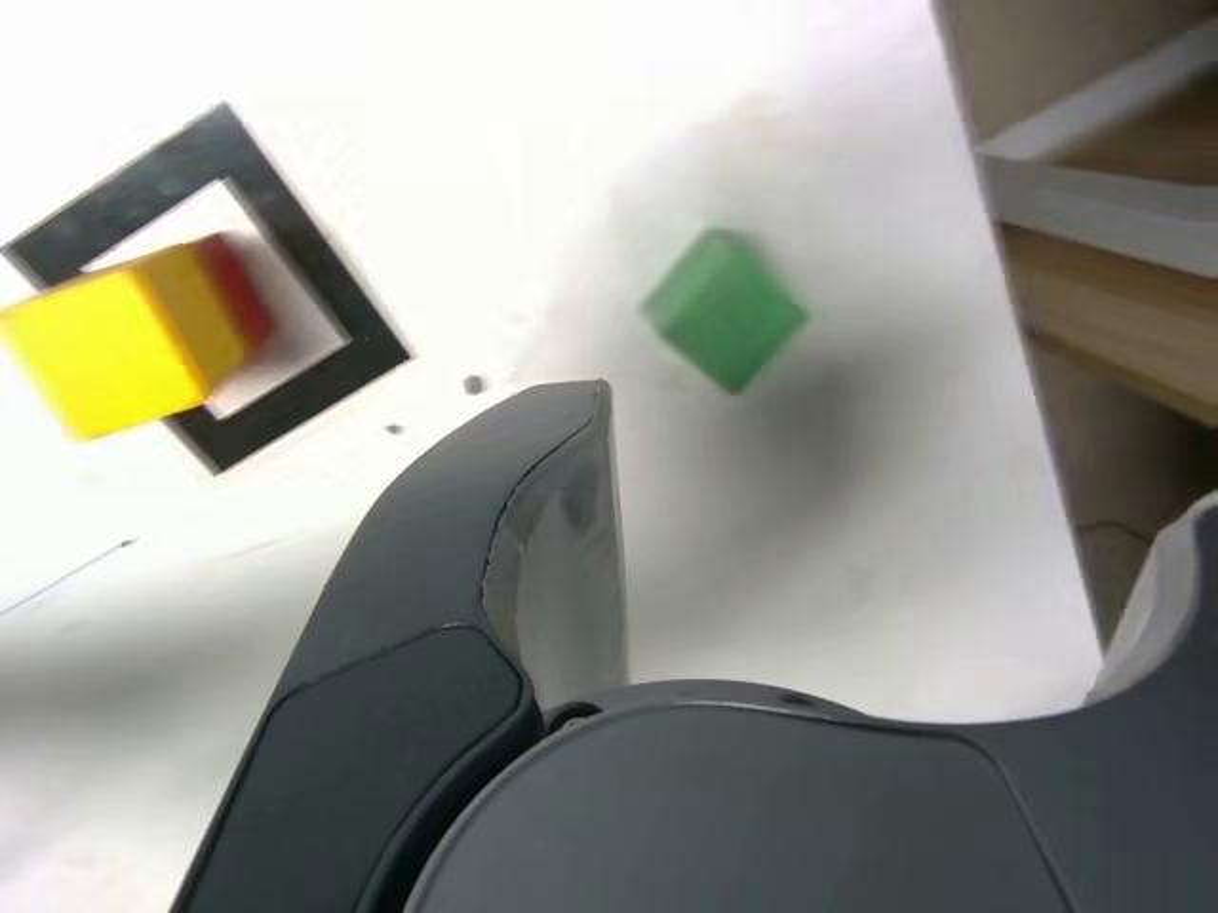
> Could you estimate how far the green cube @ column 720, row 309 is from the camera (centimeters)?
26.0
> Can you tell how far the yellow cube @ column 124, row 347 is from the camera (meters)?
0.200
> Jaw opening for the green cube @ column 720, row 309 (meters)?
0.049
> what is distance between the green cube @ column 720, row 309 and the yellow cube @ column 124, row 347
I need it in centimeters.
18.2
